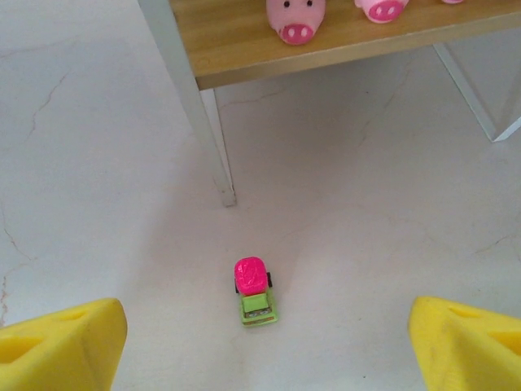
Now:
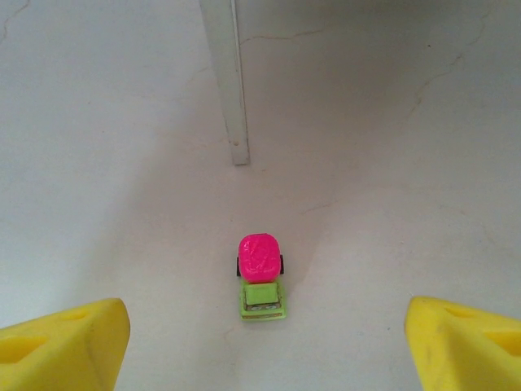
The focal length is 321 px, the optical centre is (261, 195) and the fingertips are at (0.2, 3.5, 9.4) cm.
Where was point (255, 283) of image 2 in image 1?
[250, 295]
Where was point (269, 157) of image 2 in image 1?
[251, 197]
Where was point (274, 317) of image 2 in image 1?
[268, 321]
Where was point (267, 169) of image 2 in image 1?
[251, 207]
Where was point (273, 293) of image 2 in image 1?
[264, 301]
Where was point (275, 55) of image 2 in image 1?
[247, 115]
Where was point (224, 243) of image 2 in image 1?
[223, 268]
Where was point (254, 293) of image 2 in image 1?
[249, 303]
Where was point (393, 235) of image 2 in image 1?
[355, 246]
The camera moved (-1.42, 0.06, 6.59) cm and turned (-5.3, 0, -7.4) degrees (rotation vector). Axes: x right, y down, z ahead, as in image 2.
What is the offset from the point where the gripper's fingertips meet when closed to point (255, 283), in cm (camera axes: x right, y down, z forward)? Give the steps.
In image 1: (250, 295)
Lens distortion: small
With the camera's turn undone = (250, 295) rotated by (5.3, 0, 7.4) degrees = (240, 261)
Disparity in y = 261 − 283 = -22 px
Pixels from centre = 261 − 195 = 66 px
Depth = (focal length × move down − pixels from centre × move ahead) ÷ disparity = (321 × 0.06 − 66 × 6.59) ÷ (-22) = (19.26 − 434.94) ÷ (-22) = -415.68 ÷ (-22) = 18.9 cm
Right of the camera = (x − centre x) × depth ÷ focal length = (255 − 261) × 18.9 ÷ 321 = -0.4 cm
Down from the camera = (y − centre y) × depth ÷ focal length = (283 − 195) × 18.9 ÷ 321 = 5.2 cm
Offset = (right, down, depth) − fingertips = (-0.4, 5.2, 18.9) − (0.2, 3.5, 9.4) = (-0.6, 1.7, 9.5) cm
Between the fingers? no
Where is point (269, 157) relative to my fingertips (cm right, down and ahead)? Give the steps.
In image 1: (251, 197)
Lens distortion: small
With the camera's turn undone = (251, 197) rotated by (5.3, 0, 7.4) degrees = (253, 166)
Disparity in x = 253 − 269 = -16 px
Pixels from centre = 253 − 261 = -8 px
Depth = (focal length × move right − pixels from centre × move ahead) ÷ disparity = (321 × (-1.42) − (-8) × 6.59) ÷ (-16) = (-455.82 − (-52.72)) ÷ (-16) = -403.1 ÷ (-16) = 25.2 cm
Right of the camera = (x − centre x) × depth ÷ focal length = (269 − 261) × 25.2 ÷ 321 = 0.6 cm
Down from the camera = (y − centre y) × depth ÷ focal length = (157 − 195) × 25.2 ÷ 321 = -3.0 cm
Offset = (right, down, depth) − fingertips = (0.6, -3.0, 25.2) − (0.2, 3.5, 9.4) = (0.4, -6.5, 15.8) cm
Between the fingers? no
